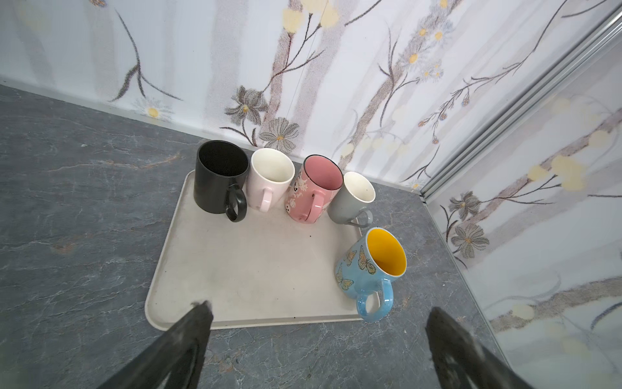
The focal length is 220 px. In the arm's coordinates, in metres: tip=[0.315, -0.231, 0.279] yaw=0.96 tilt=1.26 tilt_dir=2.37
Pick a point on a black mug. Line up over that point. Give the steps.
Black mug: at (215, 182)
Where the gripper would land: (218, 381)
Error right in the picture ≈ -0.080 m
Error up in the picture ≈ 0.221 m
Picture right, in the arm's axes = (cos(yaw), sin(yaw)) = (cos(0.96), sin(0.96)) = (0.574, 0.819)
Picture up, in the arm's axes = (-sin(yaw), cos(yaw)) = (-0.819, 0.574)
Move = error right · picture right + error up · picture up = -0.080 · (0.574, 0.819) + 0.221 · (-0.819, 0.574) = (-0.227, 0.061) m
Target = tip + move = (0.315, -0.231) + (-0.227, 0.061) = (0.088, -0.170) m
Distance to move = √((-0.227)² + 0.061²) = 0.235 m
Lined up already (within 0.02 m)? 0.235 ≥ 0.02, so no
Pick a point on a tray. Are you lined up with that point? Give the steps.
Tray: at (252, 269)
Where the gripper would land: (218, 381)
Error right in the picture ≈ 0.014 m
Error up in the picture ≈ 0.138 m
Picture right, in the arm's axes = (cos(yaw), sin(yaw)) = (cos(0.96), sin(0.96)) = (0.574, 0.819)
Picture up, in the arm's axes = (-sin(yaw), cos(yaw)) = (-0.819, 0.574)
Move = error right · picture right + error up · picture up = 0.014 · (0.574, 0.819) + 0.138 · (-0.819, 0.574) = (-0.105, 0.091) m
Target = tip + move = (0.315, -0.231) + (-0.105, 0.091) = (0.210, -0.140) m
Distance to move = √((-0.105)² + 0.091²) = 0.139 m
Lined up (within 0.02 m)? 0.139 ≥ 0.02, so no
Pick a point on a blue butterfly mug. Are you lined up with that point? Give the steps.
Blue butterfly mug: at (367, 266)
Where the gripper would land: (218, 381)
Error right in the picture ≈ 0.177 m
Error up in the picture ≈ 0.132 m
Picture right, in the arm's axes = (cos(yaw), sin(yaw)) = (cos(0.96), sin(0.96)) = (0.574, 0.819)
Picture up, in the arm's axes = (-sin(yaw), cos(yaw)) = (-0.819, 0.574)
Move = error right · picture right + error up · picture up = 0.177 · (0.574, 0.819) + 0.132 · (-0.819, 0.574) = (-0.007, 0.221) m
Target = tip + move = (0.315, -0.231) + (-0.007, 0.221) = (0.308, -0.010) m
Distance to move = √((-0.007)² + 0.221²) = 0.221 m
Lined up (within 0.02 m)? 0.221 ≥ 0.02, so no
